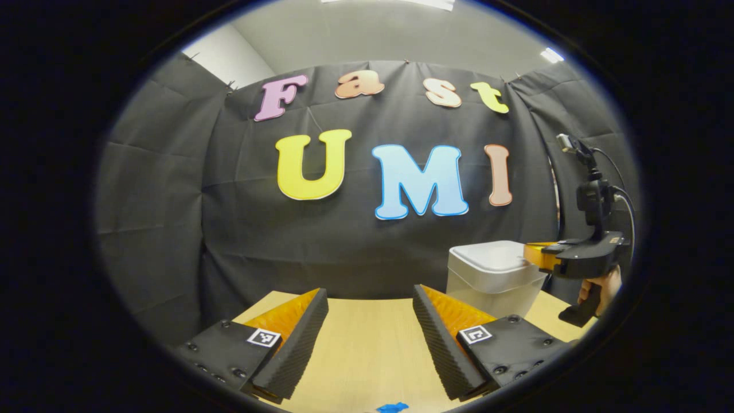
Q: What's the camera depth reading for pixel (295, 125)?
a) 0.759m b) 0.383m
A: a)
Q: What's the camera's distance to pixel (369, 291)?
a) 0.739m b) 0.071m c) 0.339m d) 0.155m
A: a)
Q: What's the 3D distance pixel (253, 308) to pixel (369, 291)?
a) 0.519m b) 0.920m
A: a)
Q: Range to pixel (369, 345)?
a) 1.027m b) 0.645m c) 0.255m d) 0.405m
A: d)
